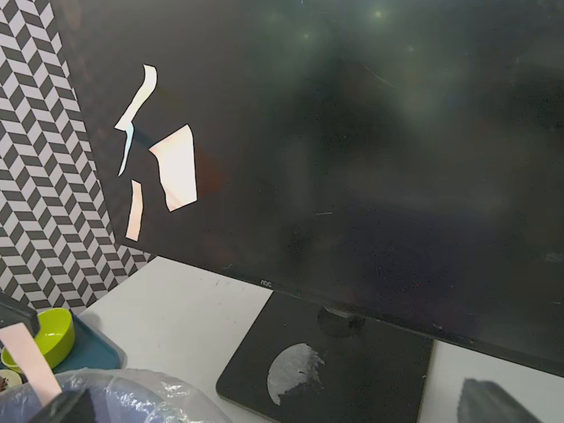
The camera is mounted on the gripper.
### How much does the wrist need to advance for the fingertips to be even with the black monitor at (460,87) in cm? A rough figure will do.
16

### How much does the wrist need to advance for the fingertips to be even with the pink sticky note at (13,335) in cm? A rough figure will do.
8

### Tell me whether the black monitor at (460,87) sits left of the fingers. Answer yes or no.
No.

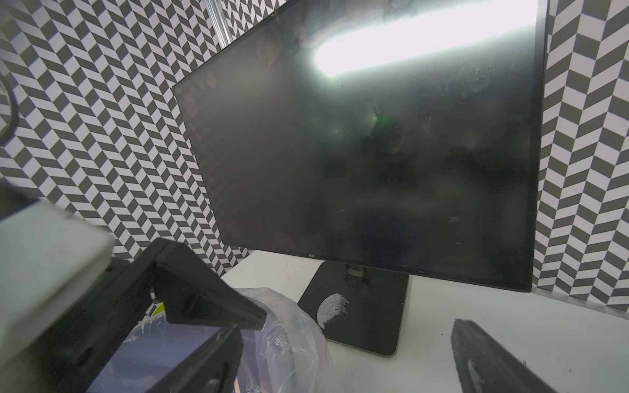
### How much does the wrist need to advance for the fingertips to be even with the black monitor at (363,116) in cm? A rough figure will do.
22

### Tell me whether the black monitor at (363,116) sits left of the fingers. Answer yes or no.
No.

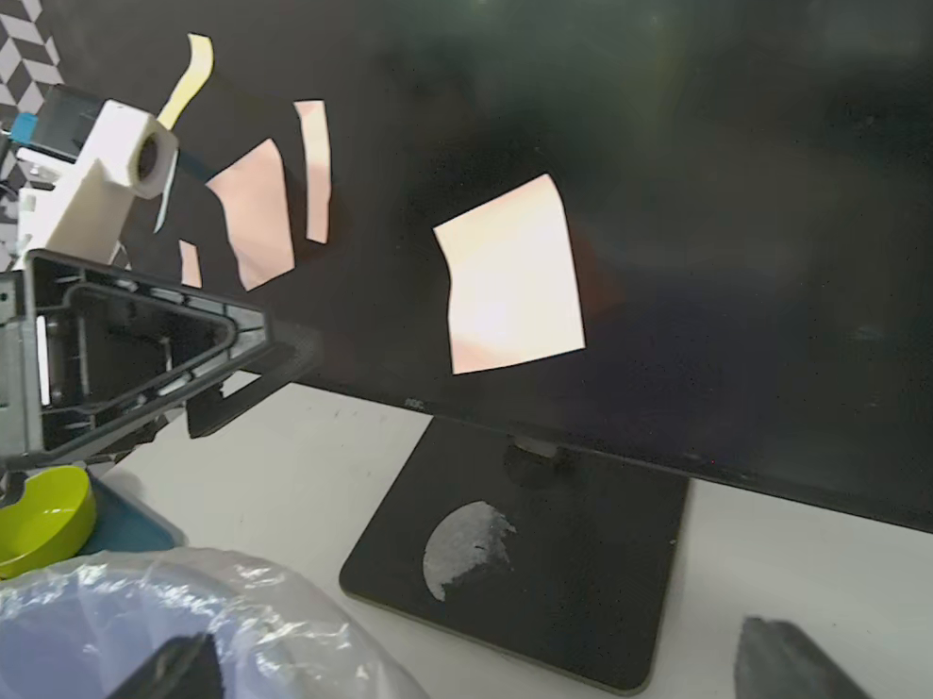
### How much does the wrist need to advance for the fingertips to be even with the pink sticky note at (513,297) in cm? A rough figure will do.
22

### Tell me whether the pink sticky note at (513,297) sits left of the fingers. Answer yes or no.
No.

